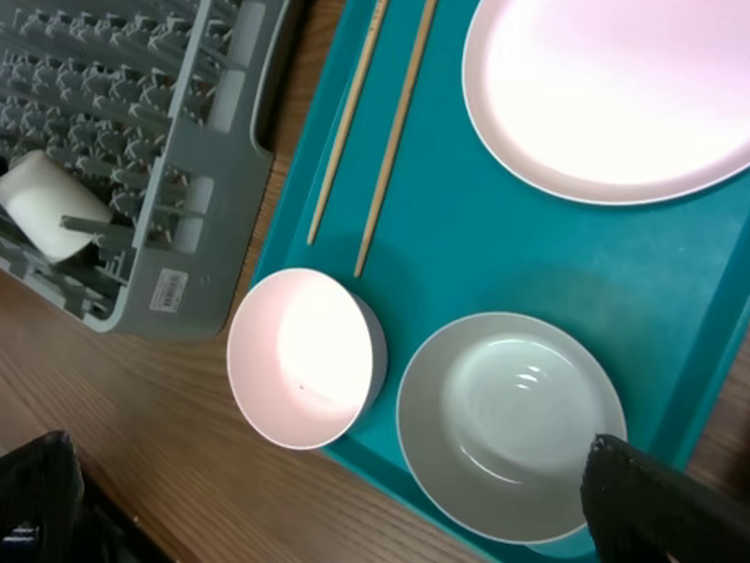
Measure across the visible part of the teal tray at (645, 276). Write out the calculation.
Actual size ≈ 30.1 cm
Opposite edges: (286, 185), (742, 337)
Size in pixels = √((742 - 286)² + (337 - 185)²) = 481 px
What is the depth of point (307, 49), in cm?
43.8
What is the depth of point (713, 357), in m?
0.269
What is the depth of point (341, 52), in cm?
40.4
